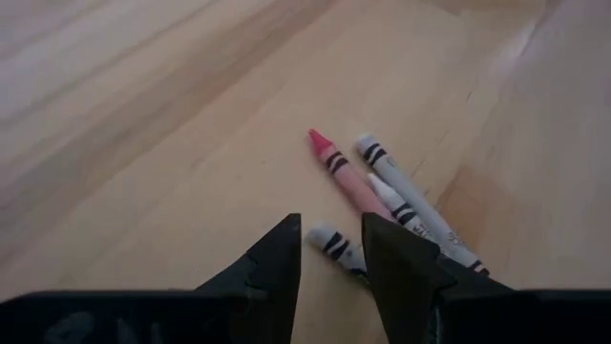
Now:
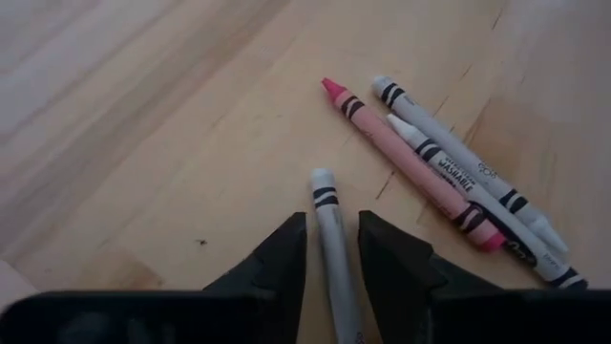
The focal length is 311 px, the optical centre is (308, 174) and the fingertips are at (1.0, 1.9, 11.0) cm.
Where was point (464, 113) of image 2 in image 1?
[437, 178]
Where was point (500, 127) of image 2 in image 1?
[469, 197]
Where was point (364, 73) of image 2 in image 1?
[349, 128]
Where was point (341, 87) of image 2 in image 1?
[328, 141]
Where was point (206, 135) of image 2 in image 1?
[189, 171]
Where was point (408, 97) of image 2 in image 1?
[389, 159]
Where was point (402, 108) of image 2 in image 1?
[383, 169]
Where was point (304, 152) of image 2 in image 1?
[285, 203]
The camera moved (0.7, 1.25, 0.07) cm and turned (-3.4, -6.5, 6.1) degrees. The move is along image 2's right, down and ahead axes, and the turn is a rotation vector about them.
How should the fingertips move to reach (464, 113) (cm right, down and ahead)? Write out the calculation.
In image 1: (437, 178)
Lens distortion: small
Corrected for the turn = (437, 178) rotated by (3.4, 6.5, -6.1) degrees = (480, 143)
Parallax in y = 143 - 113 = 30 px
Pixels from centre = 143 - 174 = -31 px
Depth = (focal length · move down - pixels from centre · move ahead) / parallax = (311 · 1.25 - (-31) · 0.07) / 30 = (388.75 - (-2.17)) / 30 = 390.92 / 30 = 13.0 cm
Right of the camera = (x - centre x) · depth / focal length = (464 - 308) · 13.0 / 311 = 6.5 cm
Down from the camera = (y - centre y) · depth / focal length = (113 - 174) · 13.0 / 311 = -2.5 cm
From the fingertips = (right, down, depth) - fingertips = (6.5, -2.5, 13.0) - (1.0, 1.9, 11.0) = (5.5, -4.4, 2.0) cm
Between the fingers? no
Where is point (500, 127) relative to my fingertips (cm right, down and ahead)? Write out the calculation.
In image 1: (469, 197)
Lens distortion: small
Corrected for the turn = (469, 197) rotated by (3.4, 6.5, -6.1) degrees = (517, 159)
Parallax in y = 159 - 127 = 32 px
Pixels from centre = 159 - 174 = -15 px
Depth = (focal length · move down - pixels from centre · move ahead) / parallax = (311 · 1.25 - (-15) · 0.07) / 32 = (388.75 - (-1.05)) / 32 = 389.8 / 32 = 12.2 cm
Right of the camera ≈ 7.7 cm
Down from the camera ≈ -1.9 cm
From the fingertips = (right, down, depth) - fingertips = (7.7, -1.9, 12.2) - (1.0, 1.9, 11.0) = (6.7, -3.8, 1.2) cm
Between the fingers? no
